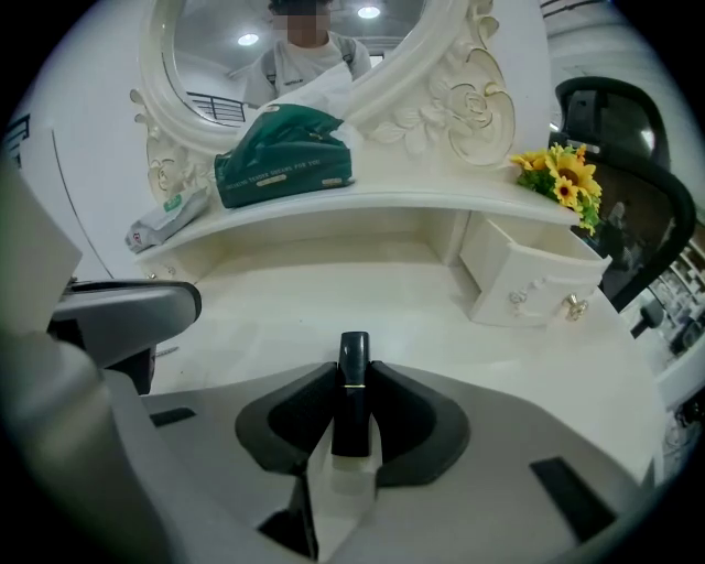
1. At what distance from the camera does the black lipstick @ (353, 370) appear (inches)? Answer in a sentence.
The black lipstick @ (353, 370) appears at a camera distance of 4in.
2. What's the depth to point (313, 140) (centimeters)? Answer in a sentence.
From the viewpoint of this photo, point (313, 140) is 12cm away.
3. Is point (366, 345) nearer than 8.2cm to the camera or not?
no
